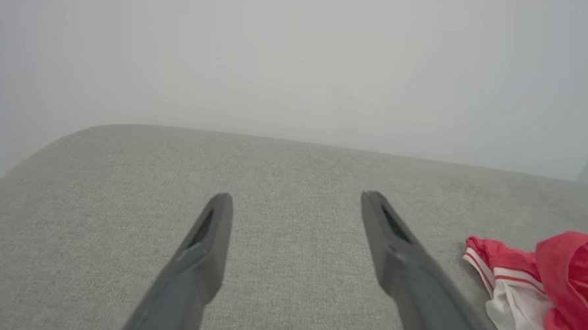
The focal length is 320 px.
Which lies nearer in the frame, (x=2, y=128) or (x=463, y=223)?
(x=463, y=223)

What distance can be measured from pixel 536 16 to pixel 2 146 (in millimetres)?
1081

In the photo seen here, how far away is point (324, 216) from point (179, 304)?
10.79 inches

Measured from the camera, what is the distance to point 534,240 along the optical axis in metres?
0.338

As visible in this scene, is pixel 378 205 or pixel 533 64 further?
pixel 533 64

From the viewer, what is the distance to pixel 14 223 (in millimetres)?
297

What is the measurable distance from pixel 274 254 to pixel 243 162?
0.169 metres

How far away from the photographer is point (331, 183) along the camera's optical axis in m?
0.395

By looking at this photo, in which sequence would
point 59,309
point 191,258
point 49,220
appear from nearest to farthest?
point 191,258 < point 59,309 < point 49,220

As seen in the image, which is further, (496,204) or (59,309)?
(496,204)

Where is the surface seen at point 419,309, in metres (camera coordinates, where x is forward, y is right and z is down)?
(0.066, 0.026, 0.029)

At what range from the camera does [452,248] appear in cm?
31.4

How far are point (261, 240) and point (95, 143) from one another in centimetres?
30.0

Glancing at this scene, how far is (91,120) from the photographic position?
0.643 m

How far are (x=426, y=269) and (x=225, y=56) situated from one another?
581 millimetres

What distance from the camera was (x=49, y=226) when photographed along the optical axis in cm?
29.4

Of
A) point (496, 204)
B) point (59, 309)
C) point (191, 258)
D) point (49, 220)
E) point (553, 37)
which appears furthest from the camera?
point (553, 37)

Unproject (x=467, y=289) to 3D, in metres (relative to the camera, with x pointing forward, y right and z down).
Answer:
(0.273, 0.146, 0.105)

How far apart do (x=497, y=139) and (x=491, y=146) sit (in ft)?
0.059

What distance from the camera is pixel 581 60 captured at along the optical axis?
23.77 inches

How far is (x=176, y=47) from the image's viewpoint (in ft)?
1.894

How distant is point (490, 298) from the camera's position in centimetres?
26.5

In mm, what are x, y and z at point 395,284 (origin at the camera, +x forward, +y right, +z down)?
(78, 24, 28)
